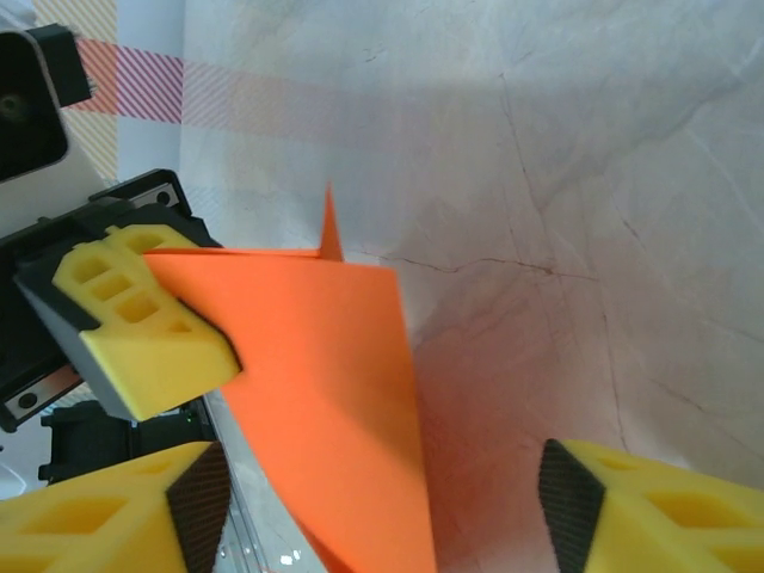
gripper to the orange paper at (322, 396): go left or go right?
Confirmed: left.

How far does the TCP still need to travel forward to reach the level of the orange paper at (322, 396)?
Approx. 24 millimetres.

